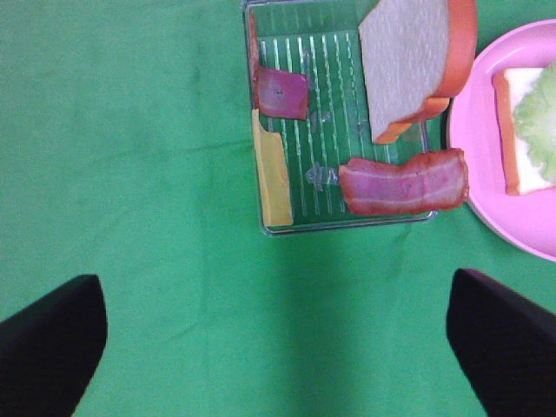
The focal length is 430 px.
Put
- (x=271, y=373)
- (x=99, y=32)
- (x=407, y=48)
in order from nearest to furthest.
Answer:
(x=407, y=48), (x=271, y=373), (x=99, y=32)

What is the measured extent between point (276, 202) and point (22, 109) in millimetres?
233

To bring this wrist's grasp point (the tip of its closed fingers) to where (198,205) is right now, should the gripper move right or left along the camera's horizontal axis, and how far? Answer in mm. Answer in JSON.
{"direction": "left", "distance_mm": 66}

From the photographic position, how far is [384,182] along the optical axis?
14.50 inches

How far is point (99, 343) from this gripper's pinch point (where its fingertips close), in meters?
0.05

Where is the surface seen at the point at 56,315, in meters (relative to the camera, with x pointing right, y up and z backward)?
(-0.048, -0.028, -0.095)

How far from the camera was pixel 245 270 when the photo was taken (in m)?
0.36

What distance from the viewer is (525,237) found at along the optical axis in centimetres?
35.9

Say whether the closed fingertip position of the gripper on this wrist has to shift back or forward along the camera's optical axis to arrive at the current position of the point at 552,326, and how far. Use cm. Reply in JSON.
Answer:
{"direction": "back", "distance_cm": 3.3}

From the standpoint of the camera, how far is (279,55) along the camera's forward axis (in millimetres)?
385

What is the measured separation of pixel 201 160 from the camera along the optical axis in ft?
1.22

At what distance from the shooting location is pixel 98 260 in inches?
14.06

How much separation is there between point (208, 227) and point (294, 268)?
0.263ft

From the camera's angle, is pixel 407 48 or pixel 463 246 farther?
pixel 463 246

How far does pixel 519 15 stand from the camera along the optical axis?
40.1 centimetres

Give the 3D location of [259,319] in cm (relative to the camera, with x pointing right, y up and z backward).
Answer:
(-1.4, -10.8, -35.7)

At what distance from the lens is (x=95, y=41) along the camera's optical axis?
0.38 metres

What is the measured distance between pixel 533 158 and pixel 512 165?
0.02 meters

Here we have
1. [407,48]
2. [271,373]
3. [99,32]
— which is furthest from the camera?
[99,32]

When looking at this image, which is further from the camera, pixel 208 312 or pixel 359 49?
pixel 359 49

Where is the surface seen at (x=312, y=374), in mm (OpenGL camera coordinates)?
(30, -152, -354)

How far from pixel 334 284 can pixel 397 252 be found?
0.198ft

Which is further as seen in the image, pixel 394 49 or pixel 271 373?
pixel 271 373

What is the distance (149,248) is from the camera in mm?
360

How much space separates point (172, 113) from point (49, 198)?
12.5 centimetres

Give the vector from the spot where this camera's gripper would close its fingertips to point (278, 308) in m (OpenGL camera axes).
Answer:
(0.002, -0.068, -0.238)

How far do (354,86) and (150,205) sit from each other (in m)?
0.21
